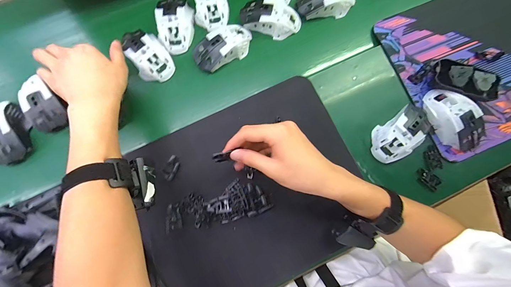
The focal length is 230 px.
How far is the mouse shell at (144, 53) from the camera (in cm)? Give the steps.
Endpoints: (130, 32), (165, 81)
Actual size ≈ 11.1 cm
Size in pixels = √((165 − 130)² + (81 − 32)²) = 60 px
Distance from the camera = focal length × actual size ÷ size in pixels = 230 × 11.1 ÷ 60 = 42.5 cm
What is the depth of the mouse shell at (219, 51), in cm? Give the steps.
Endpoints: (194, 60), (251, 33)
Actual size ≈ 11.7 cm
Size in pixels = √((251 − 194)² + (60 − 33)²) = 63 px
Distance from the camera = focal length × actual size ÷ size in pixels = 230 × 11.7 ÷ 63 = 42.7 cm
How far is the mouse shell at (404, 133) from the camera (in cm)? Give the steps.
Endpoints: (372, 154), (426, 116)
Actual size ≈ 11.3 cm
Size in pixels = √((426 − 372)² + (154 − 116)²) = 66 px
Distance from the camera = focal length × actual size ÷ size in pixels = 230 × 11.3 ÷ 66 = 39.4 cm
